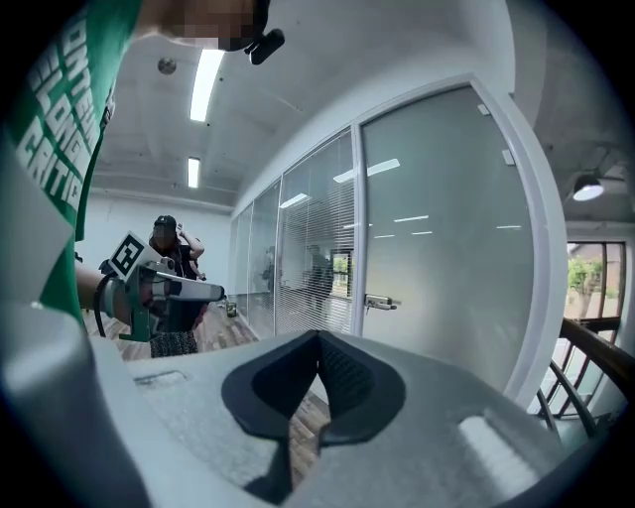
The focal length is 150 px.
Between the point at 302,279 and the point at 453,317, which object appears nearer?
the point at 453,317

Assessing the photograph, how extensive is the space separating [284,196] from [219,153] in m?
2.698

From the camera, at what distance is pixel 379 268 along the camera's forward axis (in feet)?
2.828

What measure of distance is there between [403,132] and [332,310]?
132.7 cm

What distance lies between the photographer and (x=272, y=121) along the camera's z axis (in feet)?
6.870

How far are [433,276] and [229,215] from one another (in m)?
5.201

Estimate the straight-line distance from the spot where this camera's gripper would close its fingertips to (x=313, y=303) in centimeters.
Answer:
118.3

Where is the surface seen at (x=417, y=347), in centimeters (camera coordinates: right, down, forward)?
(51.3, 51.0, 64.0)

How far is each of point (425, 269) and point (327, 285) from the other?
0.676 metres

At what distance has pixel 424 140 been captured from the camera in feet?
2.148

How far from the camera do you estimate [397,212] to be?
2.611 ft

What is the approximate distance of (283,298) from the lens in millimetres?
1577

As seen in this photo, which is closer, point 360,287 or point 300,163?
point 360,287

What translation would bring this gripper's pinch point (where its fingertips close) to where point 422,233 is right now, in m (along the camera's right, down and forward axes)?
(0.532, -0.152, 0.584)

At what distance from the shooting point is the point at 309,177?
4.554ft

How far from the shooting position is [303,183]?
1.456 metres

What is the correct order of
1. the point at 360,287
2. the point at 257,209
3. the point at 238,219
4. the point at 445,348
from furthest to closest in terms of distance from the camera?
the point at 238,219 → the point at 257,209 → the point at 360,287 → the point at 445,348

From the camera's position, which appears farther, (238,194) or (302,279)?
(238,194)

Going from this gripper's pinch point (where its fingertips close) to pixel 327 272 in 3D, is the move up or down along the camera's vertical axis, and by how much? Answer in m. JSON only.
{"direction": "down", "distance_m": 0.098}

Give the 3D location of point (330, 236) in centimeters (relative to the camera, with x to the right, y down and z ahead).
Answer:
(7.4, -12.2, 113.0)

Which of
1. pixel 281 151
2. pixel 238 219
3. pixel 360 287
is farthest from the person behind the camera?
pixel 238 219

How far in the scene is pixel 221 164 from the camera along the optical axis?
10.158 feet

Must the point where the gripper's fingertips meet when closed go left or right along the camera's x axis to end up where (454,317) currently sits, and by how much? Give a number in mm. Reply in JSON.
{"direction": "right", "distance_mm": 637}

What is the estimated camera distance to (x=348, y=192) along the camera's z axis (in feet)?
3.372

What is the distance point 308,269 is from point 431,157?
3.915 feet

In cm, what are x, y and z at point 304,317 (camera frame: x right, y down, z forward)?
(-15.7, 59.1, 130.2)

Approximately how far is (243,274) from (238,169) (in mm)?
2833
